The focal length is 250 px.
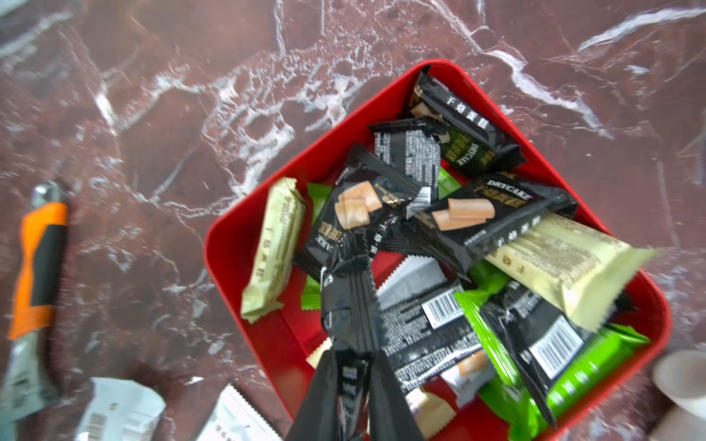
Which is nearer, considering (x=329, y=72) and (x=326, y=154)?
(x=326, y=154)

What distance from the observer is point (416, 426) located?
0.199 ft

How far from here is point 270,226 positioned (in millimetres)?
147

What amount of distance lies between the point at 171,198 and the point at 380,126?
18.6 centimetres

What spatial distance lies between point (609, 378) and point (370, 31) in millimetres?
274

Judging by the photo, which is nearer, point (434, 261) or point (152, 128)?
point (434, 261)

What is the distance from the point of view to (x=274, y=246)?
0.15m

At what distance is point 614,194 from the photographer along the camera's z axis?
0.604ft

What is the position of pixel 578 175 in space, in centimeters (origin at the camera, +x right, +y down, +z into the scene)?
(17.3, -3.1, 18.8)

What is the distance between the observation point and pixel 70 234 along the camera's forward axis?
0.22 m

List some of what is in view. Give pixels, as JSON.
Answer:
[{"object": "red storage box", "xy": [236, 248]}]

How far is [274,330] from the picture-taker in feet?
0.53

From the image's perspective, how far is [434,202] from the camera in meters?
0.16

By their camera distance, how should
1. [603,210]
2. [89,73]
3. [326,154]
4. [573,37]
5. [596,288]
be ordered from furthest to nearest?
[89,73]
[573,37]
[603,210]
[326,154]
[596,288]

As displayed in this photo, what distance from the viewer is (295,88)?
0.719 feet

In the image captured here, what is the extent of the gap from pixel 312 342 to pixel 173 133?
0.689 feet

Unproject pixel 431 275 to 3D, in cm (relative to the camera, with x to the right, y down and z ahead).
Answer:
(5.6, 3.7, 17.3)

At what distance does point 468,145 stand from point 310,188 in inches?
4.39
